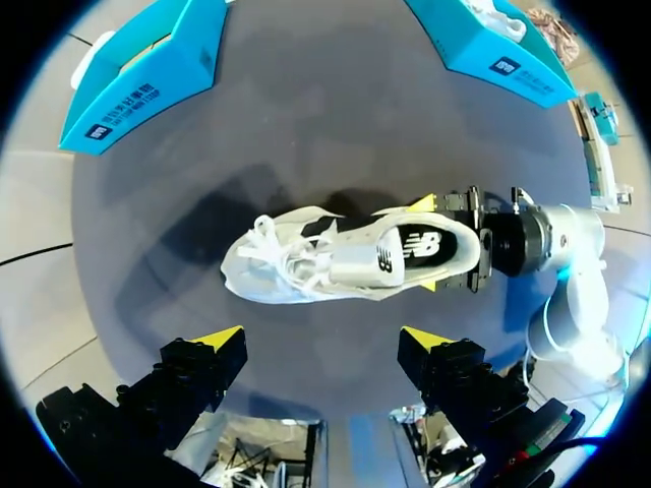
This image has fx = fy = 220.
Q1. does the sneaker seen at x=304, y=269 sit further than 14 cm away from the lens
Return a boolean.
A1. True

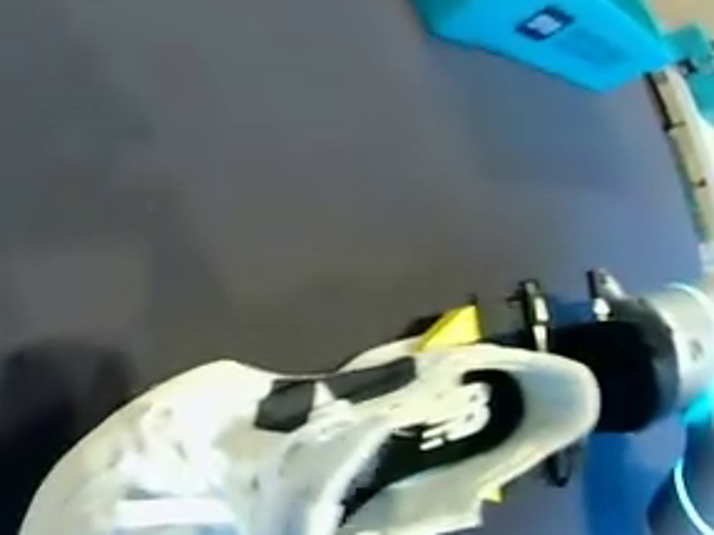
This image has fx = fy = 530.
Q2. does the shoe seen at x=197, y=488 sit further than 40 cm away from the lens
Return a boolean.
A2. False

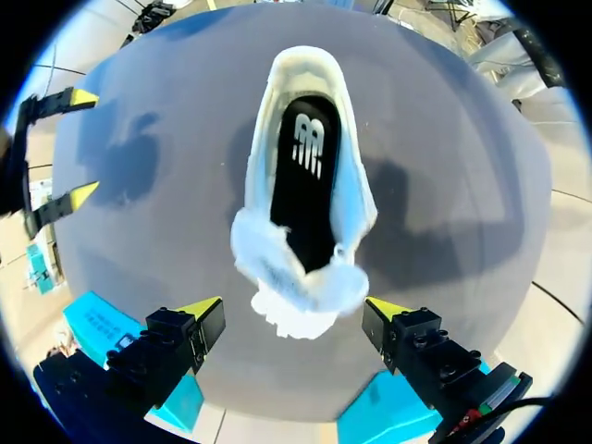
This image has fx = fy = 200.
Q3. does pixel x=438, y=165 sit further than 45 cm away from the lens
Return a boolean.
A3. False

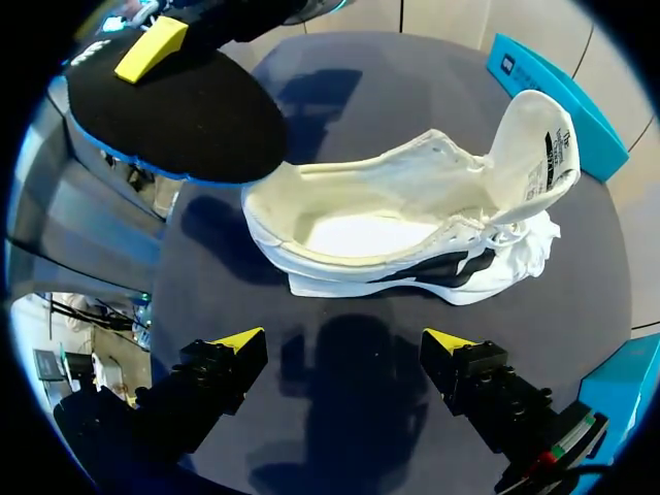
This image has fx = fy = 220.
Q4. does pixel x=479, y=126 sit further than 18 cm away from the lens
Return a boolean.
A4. True

